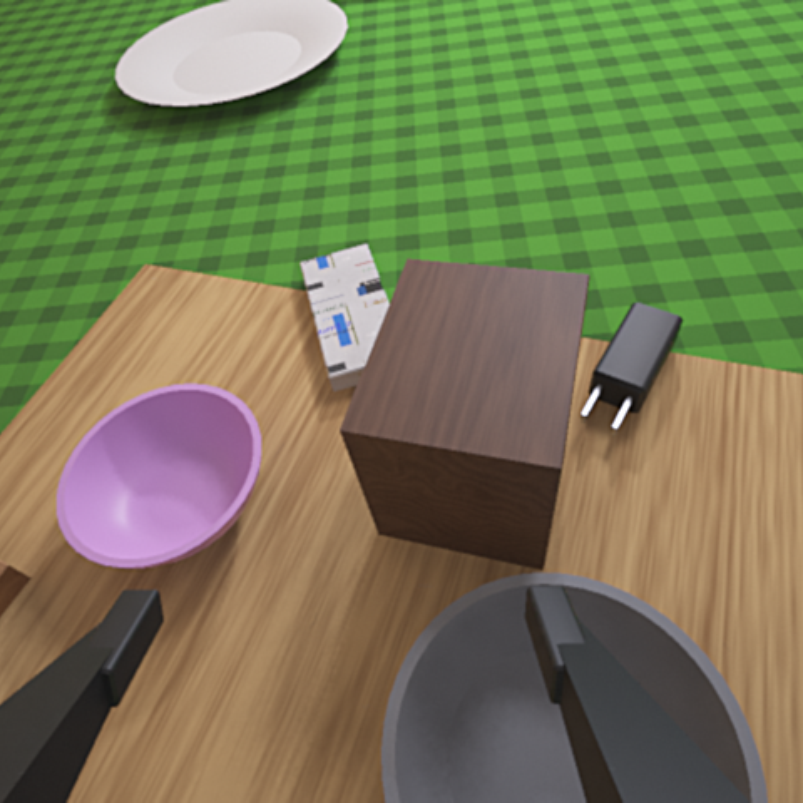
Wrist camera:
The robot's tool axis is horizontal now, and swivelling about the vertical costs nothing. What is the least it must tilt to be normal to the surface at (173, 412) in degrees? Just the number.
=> 29
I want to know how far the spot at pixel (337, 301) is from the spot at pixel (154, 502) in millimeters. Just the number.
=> 126
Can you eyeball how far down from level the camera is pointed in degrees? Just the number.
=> 53
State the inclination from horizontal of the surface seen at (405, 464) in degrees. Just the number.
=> 90
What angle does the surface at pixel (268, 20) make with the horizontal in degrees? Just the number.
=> 21
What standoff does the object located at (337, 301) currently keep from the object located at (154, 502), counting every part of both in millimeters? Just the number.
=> 41
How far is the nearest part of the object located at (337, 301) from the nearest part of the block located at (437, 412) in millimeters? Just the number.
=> 11
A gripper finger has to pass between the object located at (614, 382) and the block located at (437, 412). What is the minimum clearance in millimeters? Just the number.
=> 6
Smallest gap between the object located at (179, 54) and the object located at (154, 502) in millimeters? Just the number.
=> 274
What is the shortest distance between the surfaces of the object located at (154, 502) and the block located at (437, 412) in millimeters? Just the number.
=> 45
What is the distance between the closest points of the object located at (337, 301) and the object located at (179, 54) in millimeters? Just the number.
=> 192
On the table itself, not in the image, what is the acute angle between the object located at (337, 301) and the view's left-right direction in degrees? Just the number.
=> 75
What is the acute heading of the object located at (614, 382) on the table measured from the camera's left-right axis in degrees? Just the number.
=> 57
